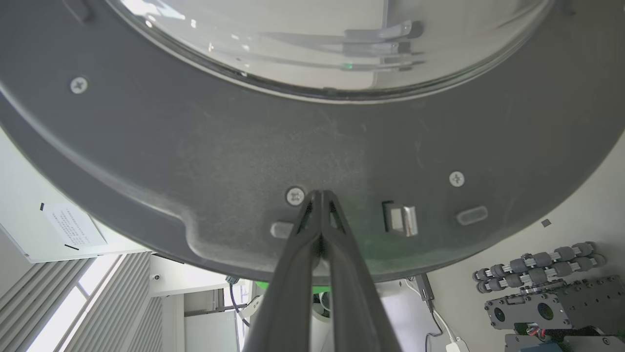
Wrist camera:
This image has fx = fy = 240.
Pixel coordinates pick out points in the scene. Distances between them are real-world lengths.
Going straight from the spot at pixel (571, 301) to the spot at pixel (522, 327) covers 4.7 inches.
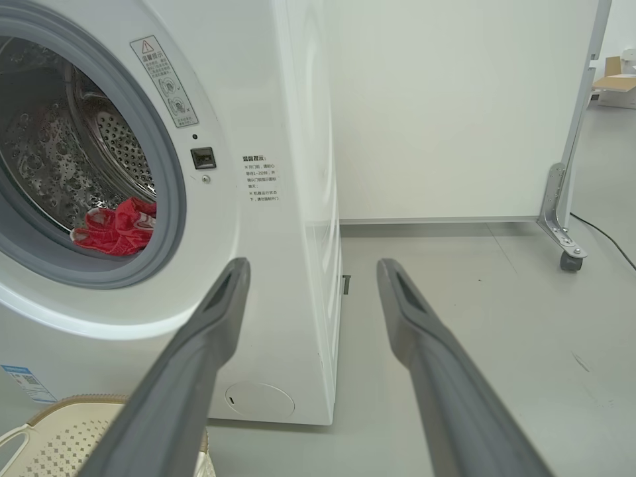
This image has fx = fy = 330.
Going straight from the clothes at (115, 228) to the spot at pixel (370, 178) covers 24.9 inches.
